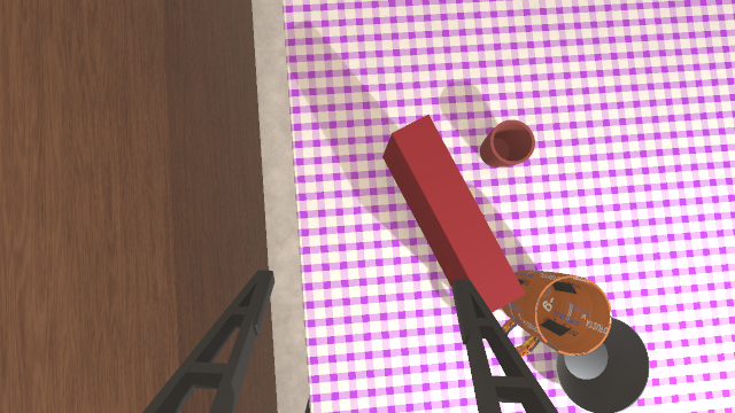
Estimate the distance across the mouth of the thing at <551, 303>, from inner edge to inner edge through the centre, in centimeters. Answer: 7.1 cm
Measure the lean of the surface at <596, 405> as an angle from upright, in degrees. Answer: 40°
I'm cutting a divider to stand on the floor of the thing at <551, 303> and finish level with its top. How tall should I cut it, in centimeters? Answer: 9.0 cm
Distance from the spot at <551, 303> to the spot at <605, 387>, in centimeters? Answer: 11.2 cm
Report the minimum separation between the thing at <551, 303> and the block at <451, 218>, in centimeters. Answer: 1.8 cm
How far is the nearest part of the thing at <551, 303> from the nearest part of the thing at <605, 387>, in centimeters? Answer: 1.1 cm
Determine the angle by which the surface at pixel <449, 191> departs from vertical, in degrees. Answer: 90°
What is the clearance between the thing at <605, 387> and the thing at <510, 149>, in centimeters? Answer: 19.0 cm
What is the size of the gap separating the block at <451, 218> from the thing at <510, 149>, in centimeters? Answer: 6.3 cm
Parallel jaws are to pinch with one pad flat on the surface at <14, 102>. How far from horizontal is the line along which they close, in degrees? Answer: 0°
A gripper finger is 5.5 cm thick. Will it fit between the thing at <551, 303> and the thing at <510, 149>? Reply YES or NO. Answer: YES
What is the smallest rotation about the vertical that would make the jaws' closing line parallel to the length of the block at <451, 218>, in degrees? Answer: 60°
